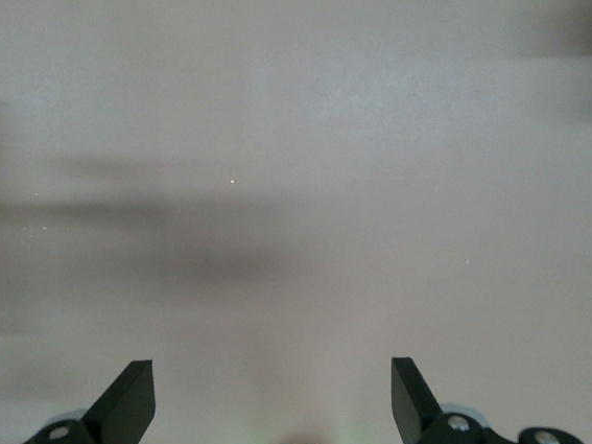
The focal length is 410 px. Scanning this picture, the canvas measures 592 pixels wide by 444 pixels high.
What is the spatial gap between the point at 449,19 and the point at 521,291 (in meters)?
0.432

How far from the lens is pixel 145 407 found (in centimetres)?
14.4

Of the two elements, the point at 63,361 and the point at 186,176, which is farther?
the point at 63,361

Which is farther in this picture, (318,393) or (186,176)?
(318,393)

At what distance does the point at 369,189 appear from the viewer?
61.8cm

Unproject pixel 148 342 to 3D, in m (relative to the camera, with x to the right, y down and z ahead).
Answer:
(-0.250, 0.204, 0.687)

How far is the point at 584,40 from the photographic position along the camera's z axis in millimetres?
561

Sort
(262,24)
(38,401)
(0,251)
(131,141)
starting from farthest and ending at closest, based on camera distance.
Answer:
(38,401), (0,251), (131,141), (262,24)

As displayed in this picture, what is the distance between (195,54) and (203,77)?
1.33 inches

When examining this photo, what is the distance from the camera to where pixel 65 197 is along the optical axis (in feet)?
2.103

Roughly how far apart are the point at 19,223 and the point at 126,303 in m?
0.215

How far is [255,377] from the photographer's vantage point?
27.28 inches

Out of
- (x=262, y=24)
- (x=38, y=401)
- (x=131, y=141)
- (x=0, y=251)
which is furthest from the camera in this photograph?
(x=38, y=401)

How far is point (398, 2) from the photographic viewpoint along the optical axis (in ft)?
1.845

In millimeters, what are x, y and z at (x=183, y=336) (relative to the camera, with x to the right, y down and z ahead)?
(-190, 193, 682)

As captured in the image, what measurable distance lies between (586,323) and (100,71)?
858 mm

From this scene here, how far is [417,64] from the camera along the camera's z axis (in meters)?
0.578

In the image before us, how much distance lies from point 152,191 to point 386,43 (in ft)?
1.363

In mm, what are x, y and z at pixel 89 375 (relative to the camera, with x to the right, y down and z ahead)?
(-361, 268, 706)

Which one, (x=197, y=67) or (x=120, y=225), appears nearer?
(x=197, y=67)

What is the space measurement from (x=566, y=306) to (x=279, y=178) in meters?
0.506

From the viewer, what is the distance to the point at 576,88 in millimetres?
574

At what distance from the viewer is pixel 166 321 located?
26.68 inches
